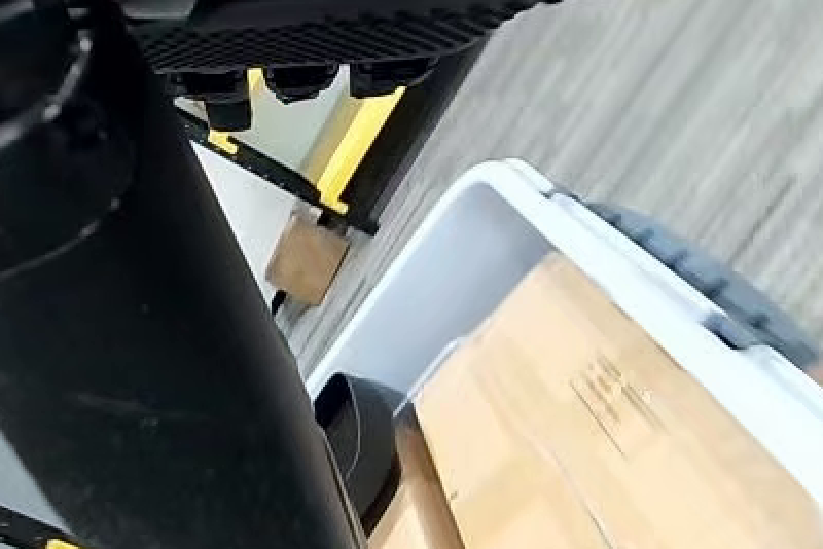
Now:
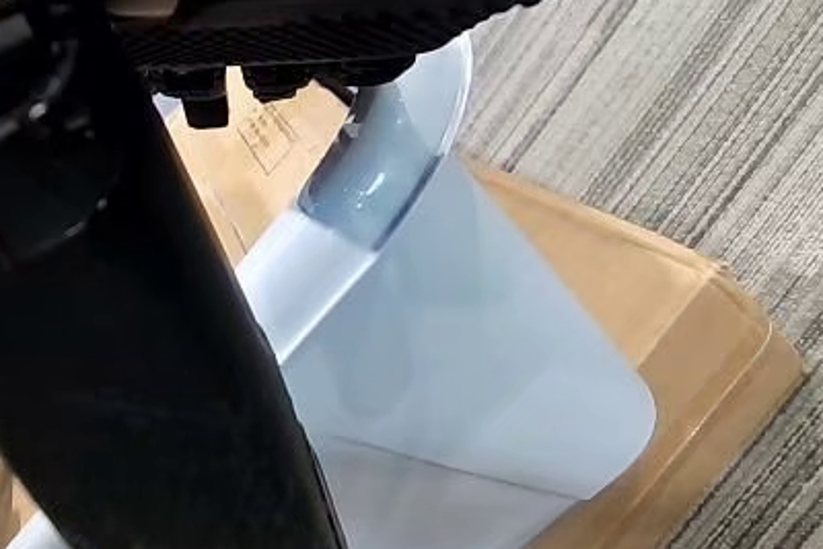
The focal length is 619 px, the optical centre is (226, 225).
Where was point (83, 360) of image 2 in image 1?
on the gripper
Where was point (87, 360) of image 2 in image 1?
on the gripper
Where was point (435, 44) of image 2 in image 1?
on the gripper
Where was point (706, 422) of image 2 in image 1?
out of view
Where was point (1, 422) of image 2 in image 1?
on the gripper
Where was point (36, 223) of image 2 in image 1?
on the gripper
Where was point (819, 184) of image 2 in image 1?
out of view
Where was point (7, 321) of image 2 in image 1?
on the gripper
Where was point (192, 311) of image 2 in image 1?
on the gripper
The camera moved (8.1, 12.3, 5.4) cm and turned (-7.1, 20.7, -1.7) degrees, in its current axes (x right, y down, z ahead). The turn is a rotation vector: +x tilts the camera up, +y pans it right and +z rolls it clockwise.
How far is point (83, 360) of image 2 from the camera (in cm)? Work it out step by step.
In image 1: it moves with the camera, so can't triangulate
Depth ~ 6.9 cm
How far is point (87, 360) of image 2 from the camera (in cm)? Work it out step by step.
In image 1: it moves with the camera, so can't triangulate
Depth ~ 6.9 cm
